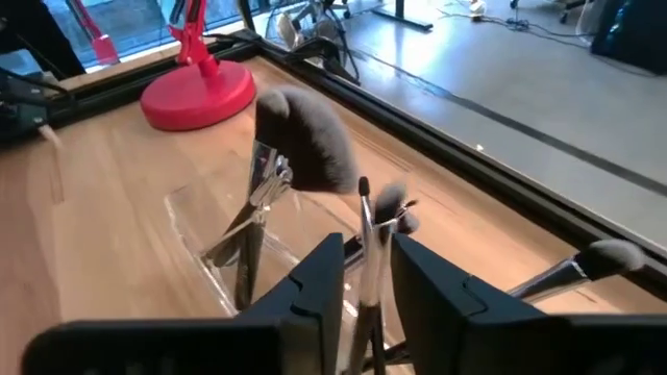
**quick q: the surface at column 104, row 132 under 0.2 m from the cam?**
nope

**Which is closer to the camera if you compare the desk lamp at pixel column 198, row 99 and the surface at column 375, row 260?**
the surface at column 375, row 260

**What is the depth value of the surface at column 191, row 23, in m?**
0.401 m

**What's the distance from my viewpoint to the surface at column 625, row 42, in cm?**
193.0 cm

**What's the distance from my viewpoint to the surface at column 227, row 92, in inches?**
16.5 in

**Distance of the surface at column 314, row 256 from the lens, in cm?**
8.5 cm

